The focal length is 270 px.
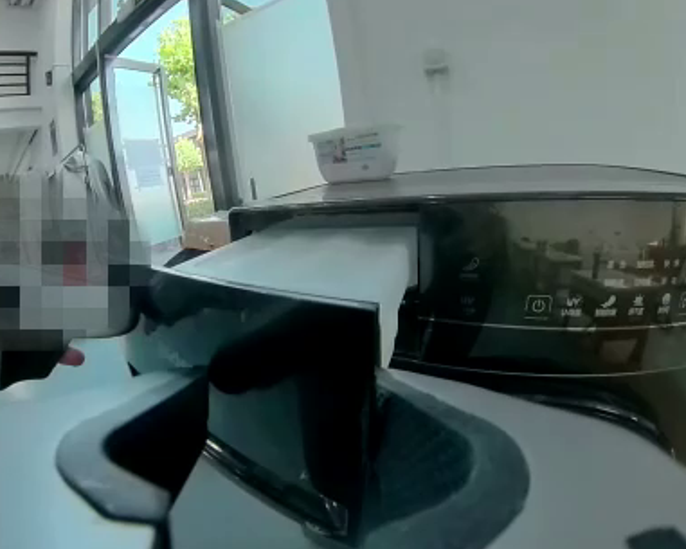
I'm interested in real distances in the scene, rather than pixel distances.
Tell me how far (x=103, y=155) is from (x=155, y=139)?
623 millimetres

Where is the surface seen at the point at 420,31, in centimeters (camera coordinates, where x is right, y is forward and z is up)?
(32.1, 75.2, 84.5)

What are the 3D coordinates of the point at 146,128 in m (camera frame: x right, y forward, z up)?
(-2.083, 2.175, 1.564)

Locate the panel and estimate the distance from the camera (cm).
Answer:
(292,402), 10.0 cm

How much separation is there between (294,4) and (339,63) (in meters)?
0.731

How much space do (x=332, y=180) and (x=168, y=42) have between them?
115.75 inches

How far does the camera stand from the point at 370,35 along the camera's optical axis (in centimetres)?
80.2

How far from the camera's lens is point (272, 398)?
0.102 meters

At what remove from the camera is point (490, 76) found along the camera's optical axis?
2.466 ft

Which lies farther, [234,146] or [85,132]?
[85,132]

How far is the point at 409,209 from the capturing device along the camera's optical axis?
0.633 feet

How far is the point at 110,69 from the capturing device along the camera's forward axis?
1.630 metres

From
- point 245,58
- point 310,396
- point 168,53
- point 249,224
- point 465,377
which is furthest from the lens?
point 168,53

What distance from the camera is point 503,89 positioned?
29.75 inches

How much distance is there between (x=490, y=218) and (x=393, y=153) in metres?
0.293

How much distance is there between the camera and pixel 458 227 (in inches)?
7.33

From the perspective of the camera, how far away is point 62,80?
1694mm

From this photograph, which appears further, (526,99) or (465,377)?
(526,99)
